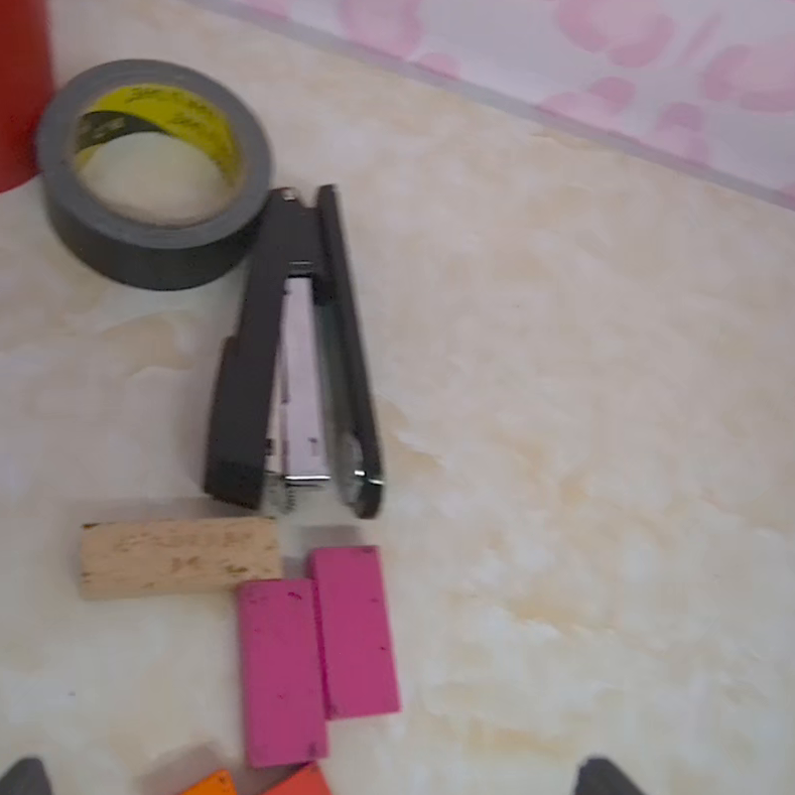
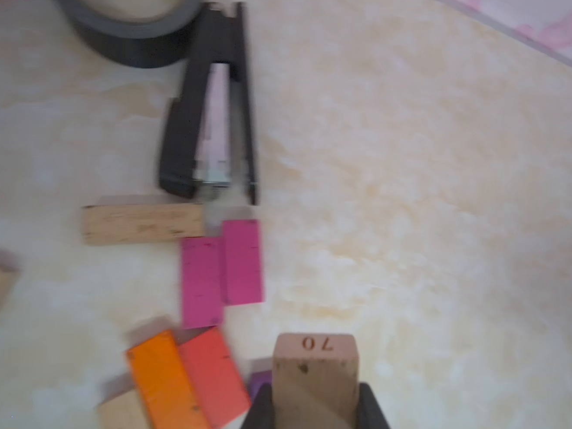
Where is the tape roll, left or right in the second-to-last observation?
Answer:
Left.
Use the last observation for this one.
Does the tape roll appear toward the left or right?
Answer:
Left.
